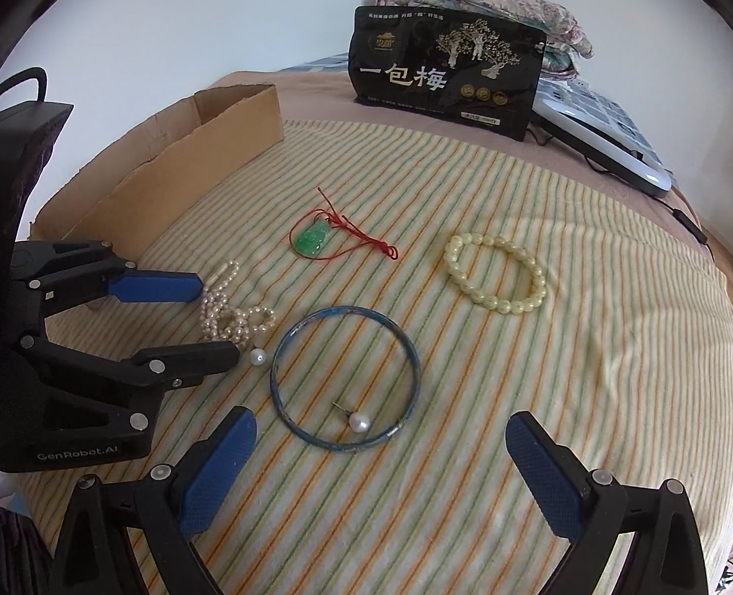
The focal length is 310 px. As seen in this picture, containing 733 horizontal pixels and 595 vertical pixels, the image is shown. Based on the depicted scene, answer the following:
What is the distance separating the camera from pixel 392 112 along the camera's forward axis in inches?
13.16

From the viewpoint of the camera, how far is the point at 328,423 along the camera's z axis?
4.86 inches

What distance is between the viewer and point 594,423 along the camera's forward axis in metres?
0.112

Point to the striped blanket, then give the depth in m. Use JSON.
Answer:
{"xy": [475, 373], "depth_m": 0.134}

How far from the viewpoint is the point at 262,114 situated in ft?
0.783

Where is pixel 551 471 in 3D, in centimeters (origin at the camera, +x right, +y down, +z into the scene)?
(5.3, 4.9, 6.5)

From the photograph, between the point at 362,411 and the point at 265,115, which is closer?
the point at 362,411

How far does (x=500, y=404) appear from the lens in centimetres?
12.4

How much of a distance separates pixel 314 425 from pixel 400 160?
21.8cm

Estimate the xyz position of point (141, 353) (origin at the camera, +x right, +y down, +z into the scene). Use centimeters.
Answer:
(-9.1, 2.0, 9.7)

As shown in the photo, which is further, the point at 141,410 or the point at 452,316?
the point at 452,316

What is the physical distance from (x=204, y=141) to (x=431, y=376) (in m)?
0.235

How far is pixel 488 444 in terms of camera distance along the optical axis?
0.114 meters

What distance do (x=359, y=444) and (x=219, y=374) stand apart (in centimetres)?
7.7

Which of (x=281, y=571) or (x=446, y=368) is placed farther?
(x=446, y=368)

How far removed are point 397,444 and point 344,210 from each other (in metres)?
0.151

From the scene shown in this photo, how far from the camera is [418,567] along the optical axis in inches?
3.32

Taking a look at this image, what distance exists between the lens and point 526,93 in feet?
0.821
